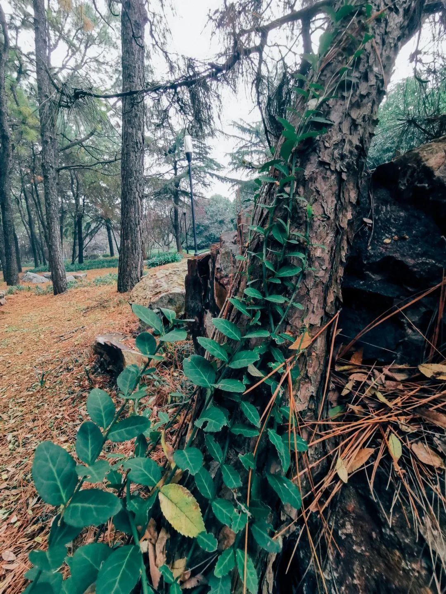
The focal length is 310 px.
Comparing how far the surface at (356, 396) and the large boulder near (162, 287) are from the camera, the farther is the large boulder near (162, 287).
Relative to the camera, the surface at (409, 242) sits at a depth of 5.1ft.
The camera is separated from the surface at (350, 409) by 4.6ft.
